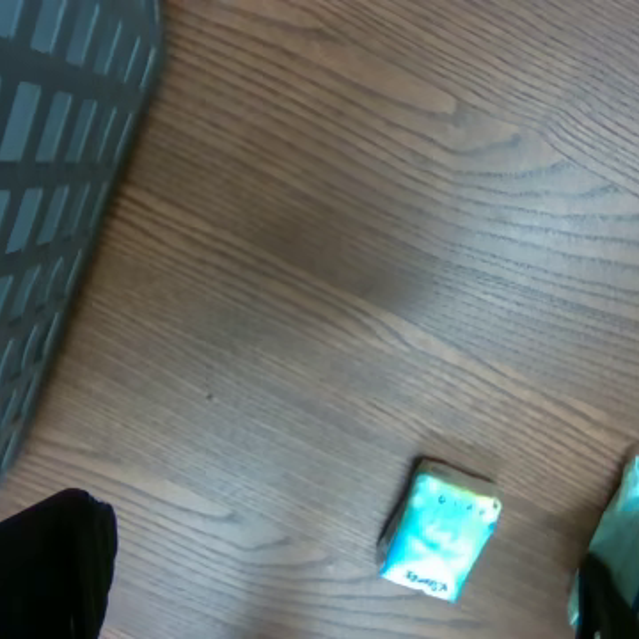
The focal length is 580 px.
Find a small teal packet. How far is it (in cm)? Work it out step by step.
Position in the image: (444, 520)
Edge pixels: (412, 587), (467, 474)
Size in pixels = √((467 − 412)² + (587 − 474)²) = 126 px
Actual size ≈ 7.6 cm
Distance from the camera = focal length × actual size ÷ size in pixels = 580 × 7.6 ÷ 126 = 35.0 cm
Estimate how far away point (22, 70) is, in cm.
17.1
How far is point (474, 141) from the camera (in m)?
0.32
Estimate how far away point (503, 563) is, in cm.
37.5
